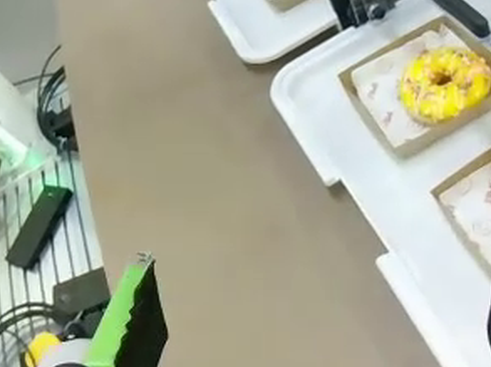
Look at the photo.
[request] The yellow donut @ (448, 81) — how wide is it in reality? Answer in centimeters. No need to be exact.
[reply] 9 cm
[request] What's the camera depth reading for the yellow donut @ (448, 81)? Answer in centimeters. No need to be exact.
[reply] 61 cm
